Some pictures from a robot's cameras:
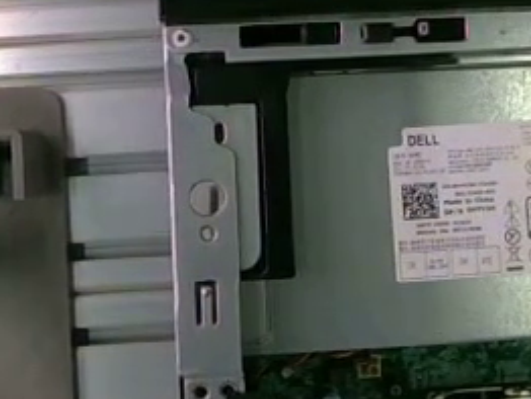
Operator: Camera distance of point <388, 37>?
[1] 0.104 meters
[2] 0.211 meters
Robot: 2
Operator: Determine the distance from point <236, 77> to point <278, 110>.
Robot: 0.014 meters.
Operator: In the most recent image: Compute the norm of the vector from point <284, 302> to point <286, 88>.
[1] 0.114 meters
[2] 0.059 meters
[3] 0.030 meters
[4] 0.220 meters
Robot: 2
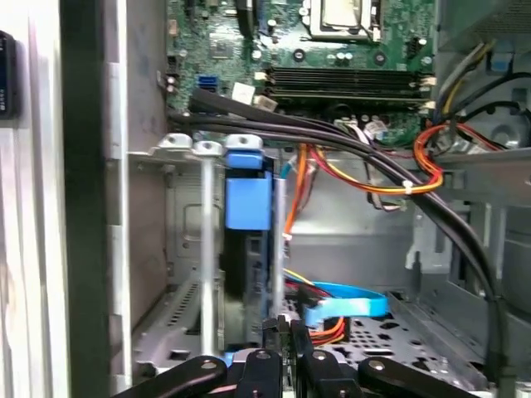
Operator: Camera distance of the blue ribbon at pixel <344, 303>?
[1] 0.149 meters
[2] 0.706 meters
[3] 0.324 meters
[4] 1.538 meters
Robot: 1
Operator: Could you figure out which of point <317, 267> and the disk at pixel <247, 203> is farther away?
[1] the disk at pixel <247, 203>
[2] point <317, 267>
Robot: 2
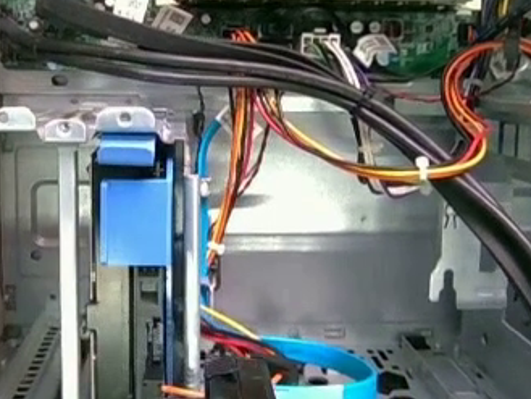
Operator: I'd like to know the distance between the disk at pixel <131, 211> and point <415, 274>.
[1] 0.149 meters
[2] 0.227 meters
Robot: 2
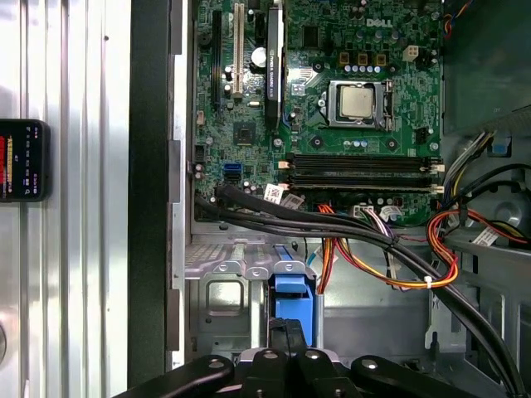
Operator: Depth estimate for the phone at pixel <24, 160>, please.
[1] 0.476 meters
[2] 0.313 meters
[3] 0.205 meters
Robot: 2
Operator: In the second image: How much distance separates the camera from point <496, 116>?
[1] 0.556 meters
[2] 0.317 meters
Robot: 2
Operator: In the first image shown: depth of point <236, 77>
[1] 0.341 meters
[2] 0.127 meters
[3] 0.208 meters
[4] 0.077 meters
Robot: 3
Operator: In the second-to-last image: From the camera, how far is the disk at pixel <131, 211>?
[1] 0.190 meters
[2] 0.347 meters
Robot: 1
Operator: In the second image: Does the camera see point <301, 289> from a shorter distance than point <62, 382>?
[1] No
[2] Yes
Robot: 2
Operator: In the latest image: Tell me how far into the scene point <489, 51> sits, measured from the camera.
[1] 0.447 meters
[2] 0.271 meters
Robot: 2
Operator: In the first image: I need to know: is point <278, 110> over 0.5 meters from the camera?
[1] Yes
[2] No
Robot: 2
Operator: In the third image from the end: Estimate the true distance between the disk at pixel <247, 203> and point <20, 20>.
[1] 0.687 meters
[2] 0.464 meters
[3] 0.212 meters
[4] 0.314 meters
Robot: 4
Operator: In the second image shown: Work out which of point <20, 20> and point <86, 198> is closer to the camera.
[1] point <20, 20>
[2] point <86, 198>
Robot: 2
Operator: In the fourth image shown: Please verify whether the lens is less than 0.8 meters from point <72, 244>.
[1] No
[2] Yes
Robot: 2
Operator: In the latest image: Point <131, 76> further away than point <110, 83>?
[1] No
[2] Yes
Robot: 1
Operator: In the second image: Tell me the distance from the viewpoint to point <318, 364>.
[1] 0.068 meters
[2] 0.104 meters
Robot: 2
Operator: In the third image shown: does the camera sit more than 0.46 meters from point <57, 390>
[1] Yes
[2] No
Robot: 2
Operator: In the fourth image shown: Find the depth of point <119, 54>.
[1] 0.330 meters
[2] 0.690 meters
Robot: 1
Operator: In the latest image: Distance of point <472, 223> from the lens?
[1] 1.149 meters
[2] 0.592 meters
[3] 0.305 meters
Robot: 3
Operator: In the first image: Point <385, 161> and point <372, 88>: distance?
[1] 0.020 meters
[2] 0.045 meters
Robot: 1
